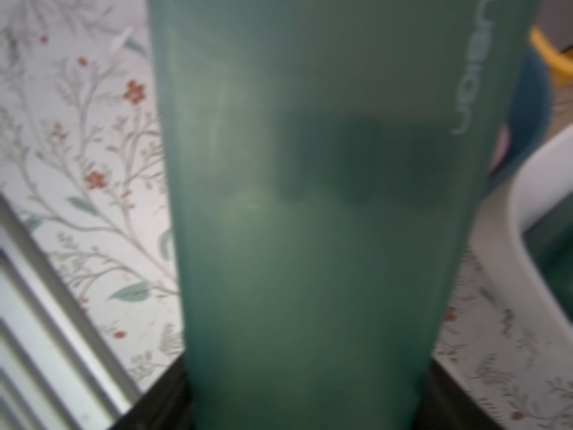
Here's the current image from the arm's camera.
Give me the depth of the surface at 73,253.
Depth: 21.3 cm.
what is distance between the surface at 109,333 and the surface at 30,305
roughly 6.6 cm
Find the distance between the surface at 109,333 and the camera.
21.1 cm.
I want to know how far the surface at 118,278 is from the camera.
Its depth is about 21.2 cm.
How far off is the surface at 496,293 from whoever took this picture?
Somewhere near 20.5 cm.
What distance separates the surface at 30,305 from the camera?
Its depth is about 21.2 cm.
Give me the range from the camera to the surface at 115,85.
21.9 cm from the camera.
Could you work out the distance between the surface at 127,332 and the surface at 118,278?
4.3 cm or so.
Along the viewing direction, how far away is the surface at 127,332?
Depth: 21.1 cm.
